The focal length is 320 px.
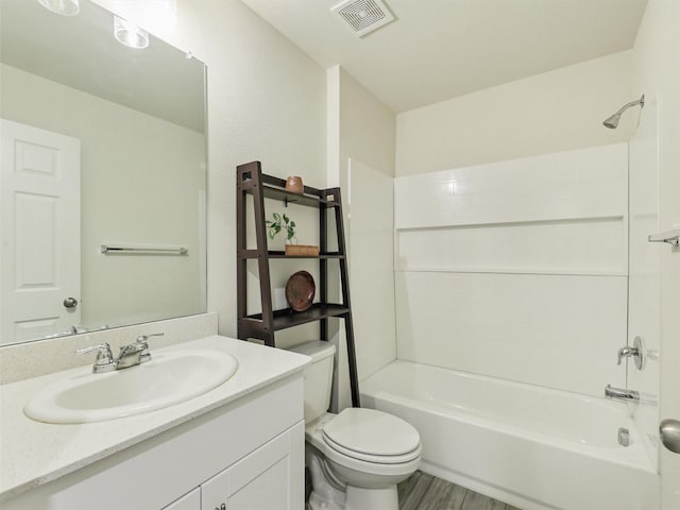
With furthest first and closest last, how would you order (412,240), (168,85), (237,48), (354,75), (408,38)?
(412,240)
(354,75)
(408,38)
(237,48)
(168,85)

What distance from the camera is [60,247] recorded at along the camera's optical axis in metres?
1.01

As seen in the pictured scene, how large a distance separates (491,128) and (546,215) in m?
0.79

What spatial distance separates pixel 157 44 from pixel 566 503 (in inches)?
104

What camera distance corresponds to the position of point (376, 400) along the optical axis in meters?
1.96

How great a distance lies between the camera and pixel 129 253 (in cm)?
118

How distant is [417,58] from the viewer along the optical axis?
2014mm

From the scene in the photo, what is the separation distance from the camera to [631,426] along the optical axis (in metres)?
1.64

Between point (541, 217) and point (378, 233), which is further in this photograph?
point (378, 233)

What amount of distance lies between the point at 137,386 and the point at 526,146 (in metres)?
2.60

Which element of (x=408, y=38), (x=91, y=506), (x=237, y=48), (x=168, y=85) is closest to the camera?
(x=91, y=506)

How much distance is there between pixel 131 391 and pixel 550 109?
2781 mm

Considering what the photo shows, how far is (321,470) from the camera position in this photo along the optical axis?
1584mm

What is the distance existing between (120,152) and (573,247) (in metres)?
2.45

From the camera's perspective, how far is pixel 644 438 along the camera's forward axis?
1461 millimetres

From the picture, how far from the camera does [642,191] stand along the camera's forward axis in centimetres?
151

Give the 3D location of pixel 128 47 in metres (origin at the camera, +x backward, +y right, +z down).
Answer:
(-1.19, -0.79, -0.77)

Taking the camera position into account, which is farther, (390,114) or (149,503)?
(390,114)

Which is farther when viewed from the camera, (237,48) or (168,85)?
(237,48)

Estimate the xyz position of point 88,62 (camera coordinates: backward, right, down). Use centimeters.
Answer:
(-110, -87, -67)

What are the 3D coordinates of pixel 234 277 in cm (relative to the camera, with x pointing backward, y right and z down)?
(-151, -50, 11)

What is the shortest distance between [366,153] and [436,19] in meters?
0.90

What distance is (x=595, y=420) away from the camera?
72.2 inches
